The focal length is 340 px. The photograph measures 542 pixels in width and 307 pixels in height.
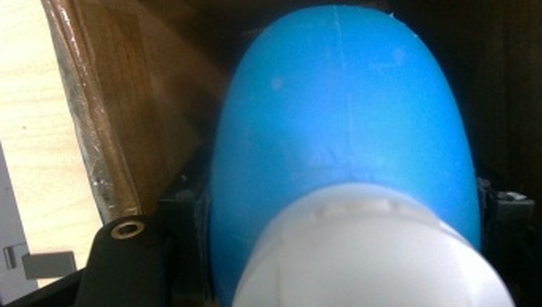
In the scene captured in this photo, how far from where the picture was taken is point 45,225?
29.4cm

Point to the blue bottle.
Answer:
(343, 116)

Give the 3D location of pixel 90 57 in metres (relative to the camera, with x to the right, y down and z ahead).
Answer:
(-0.037, -0.020, 0.072)

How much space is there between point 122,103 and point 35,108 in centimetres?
25.7

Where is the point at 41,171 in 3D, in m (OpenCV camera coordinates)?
(-0.182, 0.014, 0.285)

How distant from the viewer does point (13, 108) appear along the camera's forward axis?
280mm

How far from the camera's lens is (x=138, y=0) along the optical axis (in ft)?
0.27

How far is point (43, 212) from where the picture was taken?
0.959 ft

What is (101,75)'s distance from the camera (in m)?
0.07

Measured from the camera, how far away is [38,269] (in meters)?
0.30

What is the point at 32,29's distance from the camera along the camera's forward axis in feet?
0.87

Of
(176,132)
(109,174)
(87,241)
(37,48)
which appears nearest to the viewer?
(109,174)

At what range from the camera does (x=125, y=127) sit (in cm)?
7.2

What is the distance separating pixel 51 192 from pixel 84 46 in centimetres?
26.2

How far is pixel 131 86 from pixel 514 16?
8.5 centimetres

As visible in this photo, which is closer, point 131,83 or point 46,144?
point 131,83

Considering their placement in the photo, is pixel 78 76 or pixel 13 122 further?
pixel 13 122

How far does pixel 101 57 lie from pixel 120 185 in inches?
1.11
